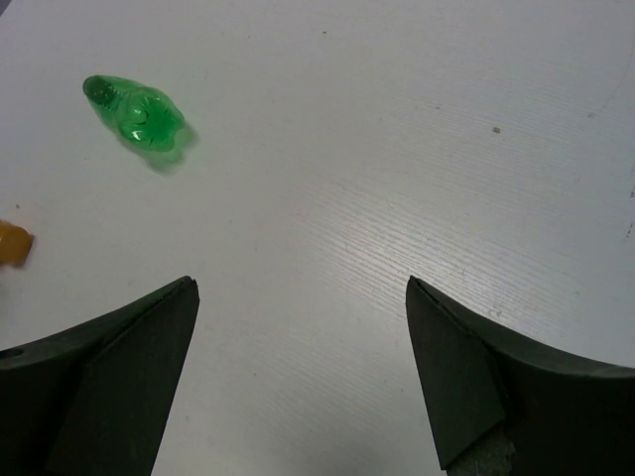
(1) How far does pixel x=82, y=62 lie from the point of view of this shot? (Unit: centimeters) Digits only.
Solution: 49.6
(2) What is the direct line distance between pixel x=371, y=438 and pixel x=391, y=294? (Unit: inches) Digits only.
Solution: 4.4
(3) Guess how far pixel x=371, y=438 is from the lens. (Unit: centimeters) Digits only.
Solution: 29.5
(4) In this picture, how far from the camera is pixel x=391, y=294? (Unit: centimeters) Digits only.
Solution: 32.0
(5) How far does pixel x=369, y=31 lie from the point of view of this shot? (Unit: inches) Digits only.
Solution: 15.5
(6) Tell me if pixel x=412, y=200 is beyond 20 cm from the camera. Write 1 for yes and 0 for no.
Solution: 1
